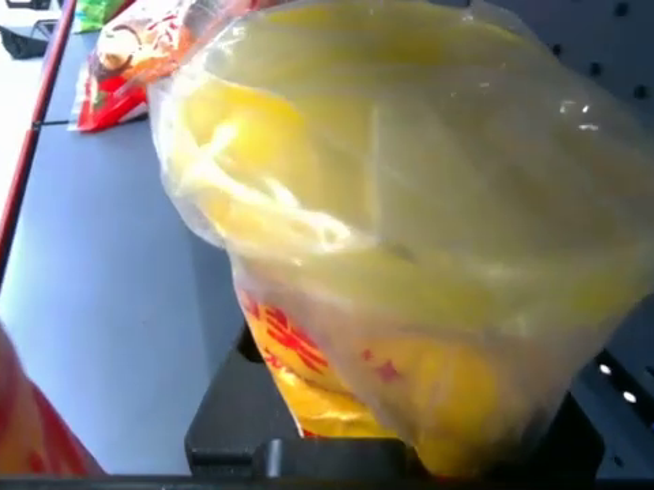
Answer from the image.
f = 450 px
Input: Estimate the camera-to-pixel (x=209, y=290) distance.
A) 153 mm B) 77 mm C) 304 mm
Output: C
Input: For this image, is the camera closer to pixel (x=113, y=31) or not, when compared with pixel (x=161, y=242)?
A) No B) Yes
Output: A
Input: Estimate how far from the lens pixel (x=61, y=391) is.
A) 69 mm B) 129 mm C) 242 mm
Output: C
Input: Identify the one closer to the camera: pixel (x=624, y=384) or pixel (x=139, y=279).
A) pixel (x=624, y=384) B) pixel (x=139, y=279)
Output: A
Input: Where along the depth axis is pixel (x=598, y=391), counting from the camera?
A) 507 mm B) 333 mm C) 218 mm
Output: C
